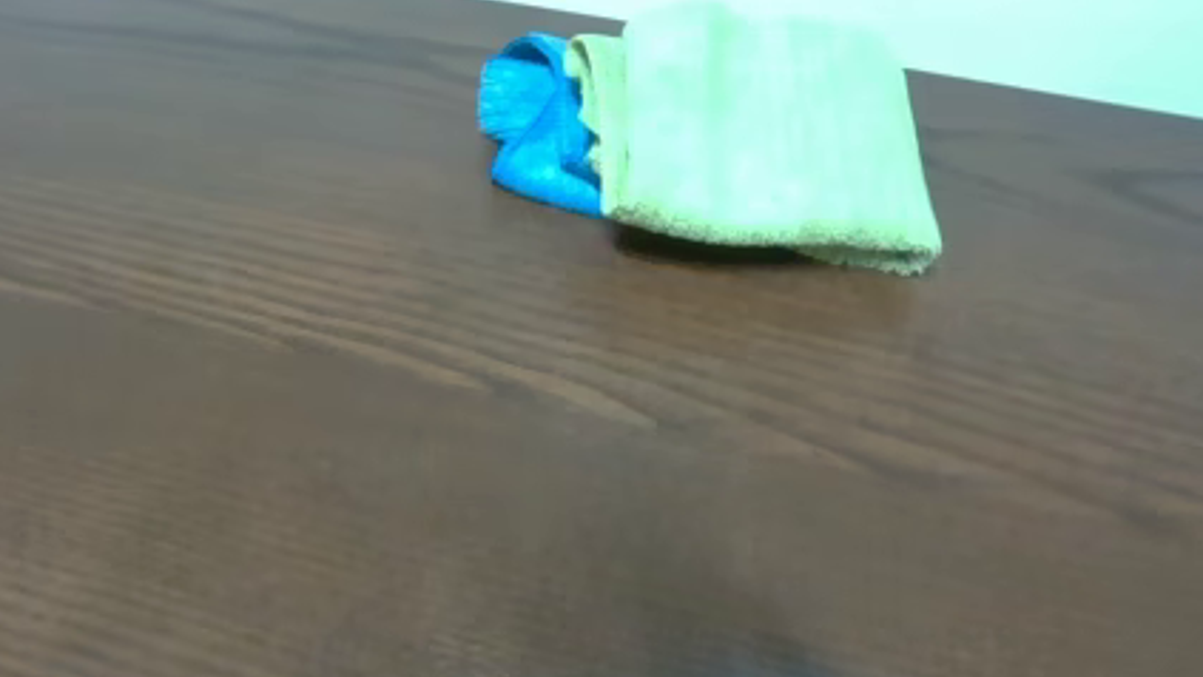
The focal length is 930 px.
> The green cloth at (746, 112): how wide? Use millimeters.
It measures about 143 mm.
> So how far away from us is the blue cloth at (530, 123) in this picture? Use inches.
About 16.7 in.
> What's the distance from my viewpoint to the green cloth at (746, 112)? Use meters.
0.382 m.
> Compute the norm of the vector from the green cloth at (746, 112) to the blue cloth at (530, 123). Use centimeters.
roughly 10.1 cm
